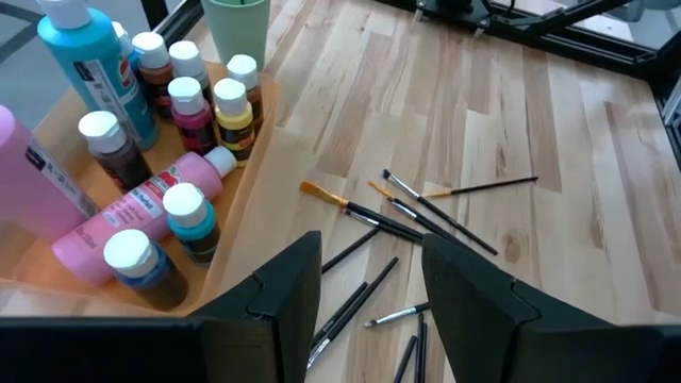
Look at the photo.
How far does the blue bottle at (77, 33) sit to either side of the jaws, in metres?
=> left by 0.211 metres
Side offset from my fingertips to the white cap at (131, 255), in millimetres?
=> left by 144 millimetres
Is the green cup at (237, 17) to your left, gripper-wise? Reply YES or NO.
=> YES
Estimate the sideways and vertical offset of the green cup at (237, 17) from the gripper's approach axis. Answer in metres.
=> left by 0.125 metres, up by 0.109 metres
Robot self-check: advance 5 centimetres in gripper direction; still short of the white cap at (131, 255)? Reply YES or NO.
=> YES
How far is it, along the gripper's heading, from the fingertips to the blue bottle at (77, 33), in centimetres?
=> 18.5 centimetres
